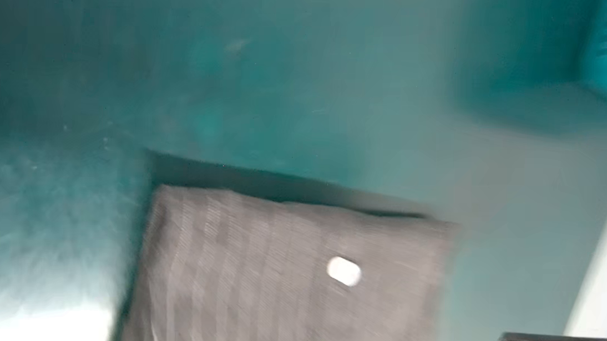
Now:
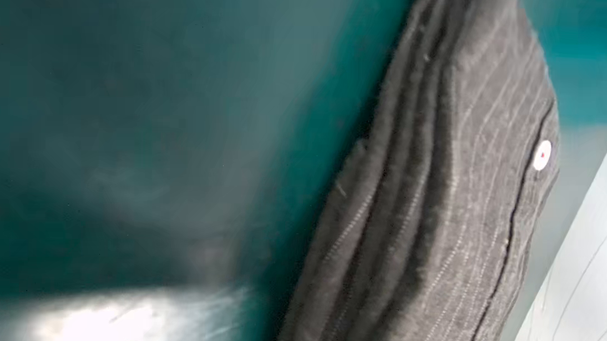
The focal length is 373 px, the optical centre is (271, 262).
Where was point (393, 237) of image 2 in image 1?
out of view
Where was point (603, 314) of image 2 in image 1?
out of view
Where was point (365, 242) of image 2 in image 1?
out of view
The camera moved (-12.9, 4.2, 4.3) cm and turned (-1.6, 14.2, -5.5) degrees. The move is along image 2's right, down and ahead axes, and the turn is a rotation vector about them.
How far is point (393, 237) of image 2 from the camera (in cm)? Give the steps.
In image 1: out of view, so can't triangulate
Estimated depth ≈ 9.7 cm
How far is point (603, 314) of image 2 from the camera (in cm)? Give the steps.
In image 1: out of view, so can't triangulate
Estimated depth ≈ 56.7 cm
